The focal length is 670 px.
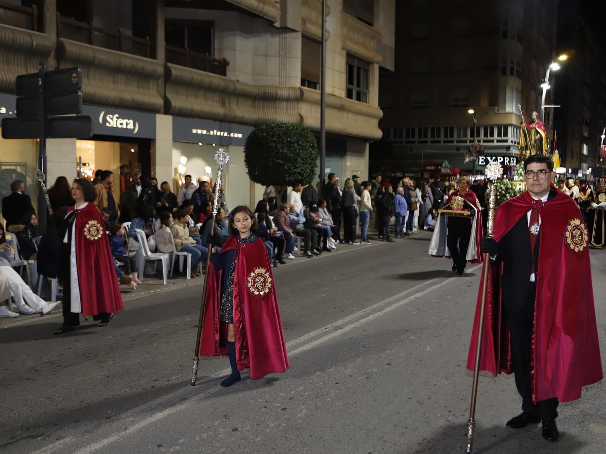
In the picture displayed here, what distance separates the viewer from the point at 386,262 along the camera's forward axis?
1470 centimetres

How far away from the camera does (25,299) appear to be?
9061mm

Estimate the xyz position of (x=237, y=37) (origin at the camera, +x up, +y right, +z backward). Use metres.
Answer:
(6.63, -2.30, -23.63)

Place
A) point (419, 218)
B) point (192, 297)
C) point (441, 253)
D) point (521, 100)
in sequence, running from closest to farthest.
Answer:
point (192, 297)
point (441, 253)
point (419, 218)
point (521, 100)

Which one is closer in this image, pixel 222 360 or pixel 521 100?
pixel 222 360

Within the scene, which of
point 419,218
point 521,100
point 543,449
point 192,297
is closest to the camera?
point 543,449

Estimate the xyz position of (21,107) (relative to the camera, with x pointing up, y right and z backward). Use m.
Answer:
(1.69, -3.98, -9.56)

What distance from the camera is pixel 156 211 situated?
48.8 ft

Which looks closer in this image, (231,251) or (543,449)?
(543,449)

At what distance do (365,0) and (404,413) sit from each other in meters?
28.7

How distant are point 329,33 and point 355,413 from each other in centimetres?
2410

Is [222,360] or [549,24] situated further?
[549,24]

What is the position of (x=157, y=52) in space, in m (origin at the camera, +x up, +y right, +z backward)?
(5.18, -4.30, -19.98)

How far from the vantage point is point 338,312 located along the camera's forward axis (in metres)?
8.94

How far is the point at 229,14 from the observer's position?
76.9ft

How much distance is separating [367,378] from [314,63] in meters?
22.3

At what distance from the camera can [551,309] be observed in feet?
14.7

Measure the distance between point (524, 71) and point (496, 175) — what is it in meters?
61.5

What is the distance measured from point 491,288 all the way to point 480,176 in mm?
24807

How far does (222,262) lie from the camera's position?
5781 mm

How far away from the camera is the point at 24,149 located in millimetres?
15972

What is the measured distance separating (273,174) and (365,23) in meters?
14.9

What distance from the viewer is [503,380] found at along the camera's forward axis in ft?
19.8
